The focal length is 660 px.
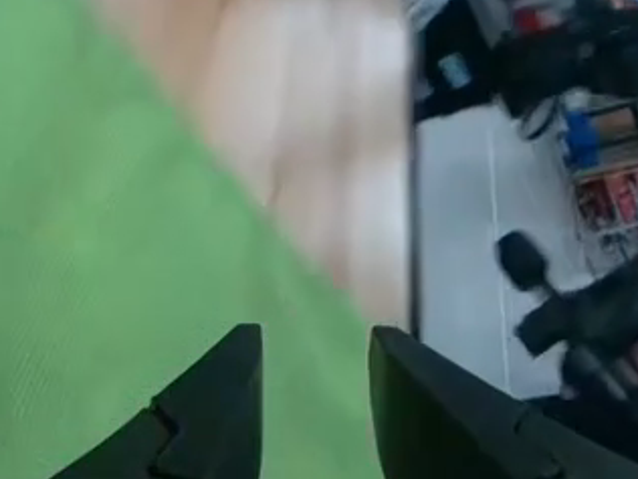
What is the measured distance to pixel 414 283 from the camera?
0.383 metres

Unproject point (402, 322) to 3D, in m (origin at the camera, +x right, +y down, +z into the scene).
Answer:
(0.044, 0.044, 0.358)

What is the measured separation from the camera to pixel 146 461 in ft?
0.200

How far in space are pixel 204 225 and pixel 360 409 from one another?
0.408 ft

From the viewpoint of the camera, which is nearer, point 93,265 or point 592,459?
point 592,459

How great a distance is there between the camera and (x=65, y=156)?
0.170m

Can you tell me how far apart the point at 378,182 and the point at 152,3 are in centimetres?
18.0

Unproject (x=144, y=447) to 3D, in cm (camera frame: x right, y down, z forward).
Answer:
(-1.7, 2.1, 6.4)

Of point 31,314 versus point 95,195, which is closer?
point 31,314

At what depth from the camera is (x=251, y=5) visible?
27.6cm

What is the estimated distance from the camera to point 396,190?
15.33 inches

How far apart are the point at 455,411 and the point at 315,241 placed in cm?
21.3

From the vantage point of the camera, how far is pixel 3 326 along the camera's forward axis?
5.68 inches

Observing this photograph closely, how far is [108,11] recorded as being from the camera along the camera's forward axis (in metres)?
0.196

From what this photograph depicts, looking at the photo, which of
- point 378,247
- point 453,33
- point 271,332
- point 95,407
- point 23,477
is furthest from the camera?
point 453,33

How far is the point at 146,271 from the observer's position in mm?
190

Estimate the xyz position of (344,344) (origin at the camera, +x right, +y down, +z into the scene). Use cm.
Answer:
(1.0, 4.7, 29.3)

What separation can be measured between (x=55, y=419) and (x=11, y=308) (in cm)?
2.9

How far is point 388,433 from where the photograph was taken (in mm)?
95

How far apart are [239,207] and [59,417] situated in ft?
0.355

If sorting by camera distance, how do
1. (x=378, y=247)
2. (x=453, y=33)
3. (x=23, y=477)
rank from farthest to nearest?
(x=453, y=33)
(x=378, y=247)
(x=23, y=477)

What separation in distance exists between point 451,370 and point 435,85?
611mm

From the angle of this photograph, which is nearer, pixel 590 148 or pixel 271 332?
pixel 271 332
